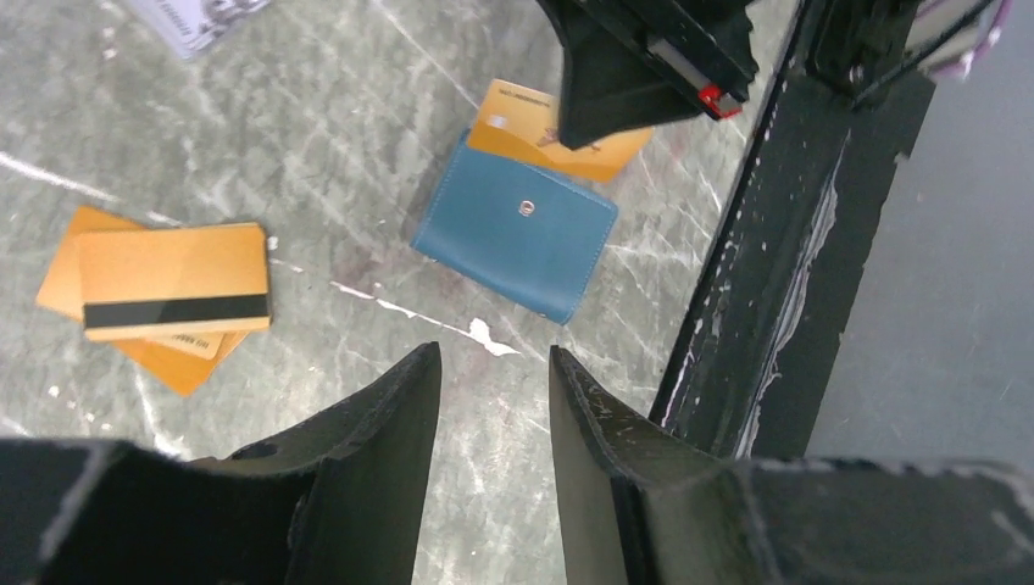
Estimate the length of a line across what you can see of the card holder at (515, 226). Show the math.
Physical size ≈ 10.2 cm
Edge pixels: (437, 188), (594, 266)
Size in pixels = √((594 − 437)² + (266 − 188)²) = 175 px
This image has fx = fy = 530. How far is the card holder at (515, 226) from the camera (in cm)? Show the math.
Distance = focal length × physical size / size in pixels = 530 × 10.2 / 175 = 30.9 cm
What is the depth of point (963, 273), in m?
0.419
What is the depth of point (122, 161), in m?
0.269
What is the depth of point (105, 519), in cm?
3.3
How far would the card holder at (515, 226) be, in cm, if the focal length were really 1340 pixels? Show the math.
Distance = focal length × physical size / size in pixels = 1340 × 10.2 / 175 = 78.1 cm
